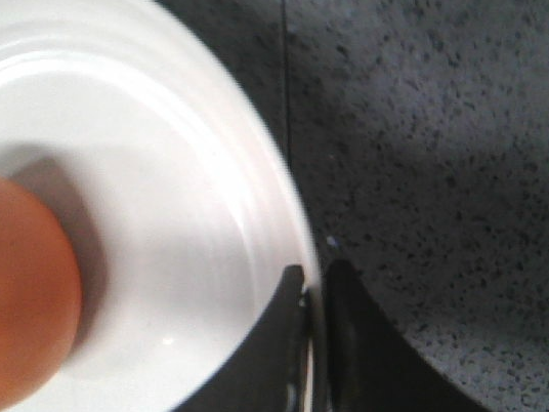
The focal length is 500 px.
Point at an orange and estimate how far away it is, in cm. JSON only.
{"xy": [35, 273], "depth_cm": 14.0}
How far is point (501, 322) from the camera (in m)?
0.164
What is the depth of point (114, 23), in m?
0.147
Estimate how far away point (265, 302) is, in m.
0.146
